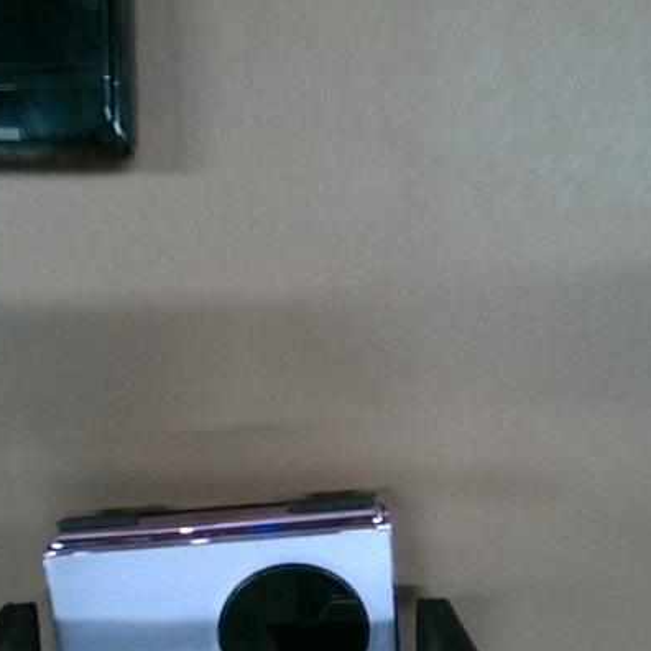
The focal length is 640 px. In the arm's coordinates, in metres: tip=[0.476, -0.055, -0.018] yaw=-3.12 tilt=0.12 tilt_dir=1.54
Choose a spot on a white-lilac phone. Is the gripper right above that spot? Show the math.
White-lilac phone: pixel (152, 627)
Spot straight below the gripper: (231, 612)
Offset right in the image ≈ -0.015 m
Offset up in the image ≈ 0.014 m (measured in the arm's xy plane; from this camera angle, the point appears below the landing spot)
Image right, in the arm's axes = (cos(yaw), sin(yaw)) = (cos(-3.12), sin(-3.12)) = (-1.000, -0.022)
Image up, in the arm's axes = (-sin(yaw), cos(yaw)) = (0.022, -1.000)
Move = offset right * image right + offset up * image up = -0.015 * (-1.000, -0.022) + 0.014 * (0.022, -1.000) = (0.015, -0.014) m
New position = tip + move = (0.476, -0.055) + (0.015, -0.014) = (0.491, -0.069) m
Distance to move = sqrt(0.015^2 + (-0.014)^2) = 0.021 m
Lined up (within 0.02 m)? 0.021 >= 0.02, so no
